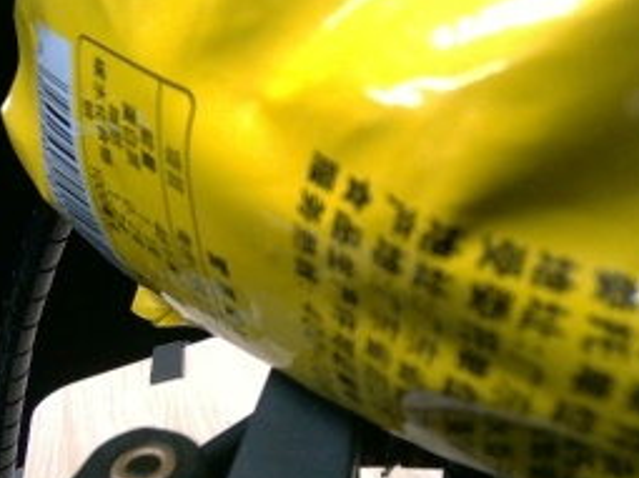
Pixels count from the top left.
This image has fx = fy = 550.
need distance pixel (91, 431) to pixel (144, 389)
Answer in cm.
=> Roughly 4.2 centimetres.
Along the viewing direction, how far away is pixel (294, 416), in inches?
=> Roughly 2.7 inches.
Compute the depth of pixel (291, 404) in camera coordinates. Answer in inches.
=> Roughly 2.8 inches.
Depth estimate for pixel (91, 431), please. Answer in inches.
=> Roughly 12.4 inches.
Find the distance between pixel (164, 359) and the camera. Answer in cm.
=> Roughly 38.0 centimetres.
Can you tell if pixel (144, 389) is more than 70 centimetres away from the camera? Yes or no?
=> No.
